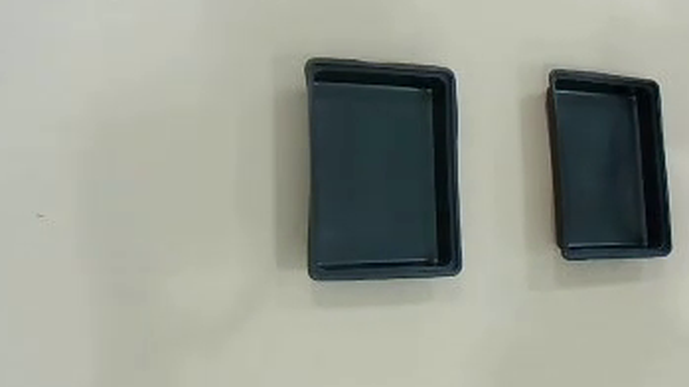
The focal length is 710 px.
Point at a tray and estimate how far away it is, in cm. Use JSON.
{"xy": [382, 117], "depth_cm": 63.2}
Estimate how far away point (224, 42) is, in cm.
57.8
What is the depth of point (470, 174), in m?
0.67
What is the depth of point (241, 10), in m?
0.58
